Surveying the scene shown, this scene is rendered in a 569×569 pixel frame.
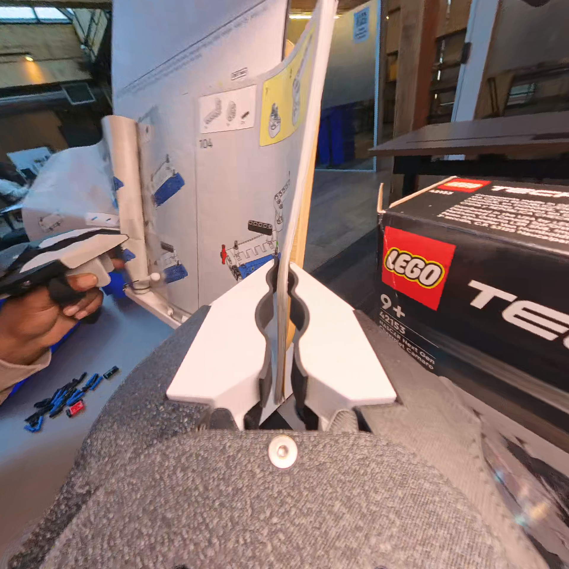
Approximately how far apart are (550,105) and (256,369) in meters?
3.821

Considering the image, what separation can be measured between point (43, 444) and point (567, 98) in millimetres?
4009

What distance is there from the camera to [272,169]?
142 millimetres

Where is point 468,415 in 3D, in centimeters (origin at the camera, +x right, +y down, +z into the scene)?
(10.9, 7.8, 14.2)

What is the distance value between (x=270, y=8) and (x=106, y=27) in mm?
7330

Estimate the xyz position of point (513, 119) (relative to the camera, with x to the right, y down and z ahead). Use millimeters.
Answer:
(1255, -907, 1310)

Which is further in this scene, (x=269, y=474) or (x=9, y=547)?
(x=9, y=547)

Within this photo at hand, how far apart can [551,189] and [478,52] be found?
3.553 meters

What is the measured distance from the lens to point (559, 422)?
0.332 feet

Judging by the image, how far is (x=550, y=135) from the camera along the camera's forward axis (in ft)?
3.010

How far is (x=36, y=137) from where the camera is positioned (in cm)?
496.7

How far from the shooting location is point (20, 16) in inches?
169.99

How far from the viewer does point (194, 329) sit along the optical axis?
0.278 feet

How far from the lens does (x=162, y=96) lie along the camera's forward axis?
0.214m

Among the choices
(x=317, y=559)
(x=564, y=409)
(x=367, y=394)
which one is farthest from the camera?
(x=564, y=409)

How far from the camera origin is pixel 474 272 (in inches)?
4.22

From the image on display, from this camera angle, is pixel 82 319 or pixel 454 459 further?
pixel 82 319
